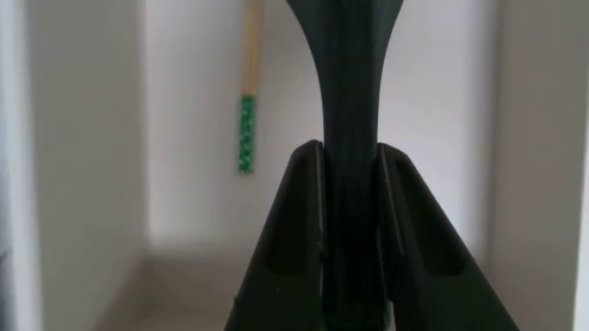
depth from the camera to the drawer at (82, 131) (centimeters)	31
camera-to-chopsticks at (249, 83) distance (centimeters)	38
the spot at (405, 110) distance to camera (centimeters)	36
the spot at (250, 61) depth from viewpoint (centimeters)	38
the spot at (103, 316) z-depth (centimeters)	33
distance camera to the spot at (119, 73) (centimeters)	35
